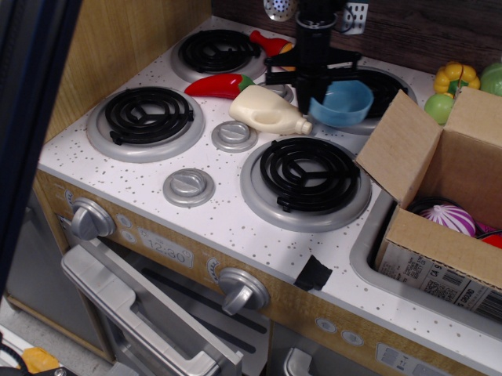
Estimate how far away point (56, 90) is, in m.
0.189
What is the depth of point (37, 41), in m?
0.173
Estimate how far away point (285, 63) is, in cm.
49.9
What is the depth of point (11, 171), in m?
0.184
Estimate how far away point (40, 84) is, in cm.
18.1
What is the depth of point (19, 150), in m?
0.183
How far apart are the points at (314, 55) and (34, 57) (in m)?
0.360
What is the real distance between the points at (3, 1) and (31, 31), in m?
0.018
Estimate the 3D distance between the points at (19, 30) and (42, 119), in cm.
3.4
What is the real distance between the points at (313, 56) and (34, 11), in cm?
36.1
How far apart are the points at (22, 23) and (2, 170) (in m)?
0.054
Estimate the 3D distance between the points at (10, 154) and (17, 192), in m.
0.017
